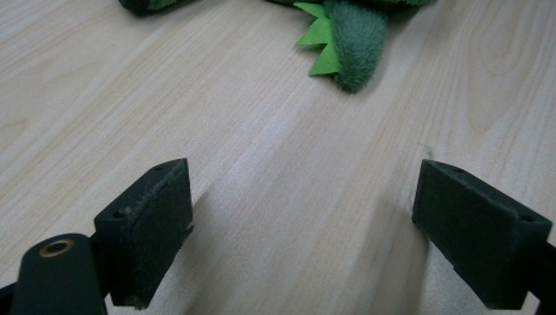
The physical width of the light green felt spike at (327, 63) comes out to 1.0 cm.
Looking through the camera, the plush toy at (348, 29) is about 12.7 cm away.
The plush toy at (348, 29) lies at a distance from the light green felt spike at (327, 63) of about 1.7 cm.
The range from the camera to the light green felt spike at (327, 63) is 13.0 cm.
